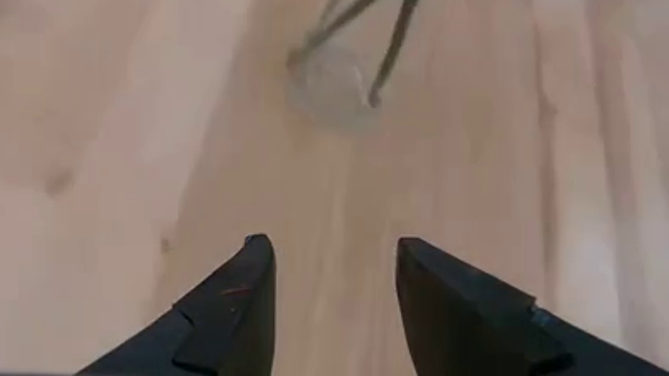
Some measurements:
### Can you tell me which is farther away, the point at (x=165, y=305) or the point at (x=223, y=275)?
Of the point at (x=165, y=305) and the point at (x=223, y=275), the more distant from the viewpoint is the point at (x=165, y=305).

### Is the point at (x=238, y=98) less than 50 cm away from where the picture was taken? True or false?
true

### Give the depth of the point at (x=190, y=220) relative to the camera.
The depth of the point at (x=190, y=220) is 22.9 cm.

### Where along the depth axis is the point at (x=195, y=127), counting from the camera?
From where the picture was taken, the point at (x=195, y=127) is about 24.8 cm away.

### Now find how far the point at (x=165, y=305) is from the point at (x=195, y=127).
Measured point to point, the point at (x=195, y=127) and the point at (x=165, y=305) are 8.4 cm apart.

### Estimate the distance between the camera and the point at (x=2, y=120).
Relative to the camera, the point at (x=2, y=120) sits at a depth of 21.4 cm.

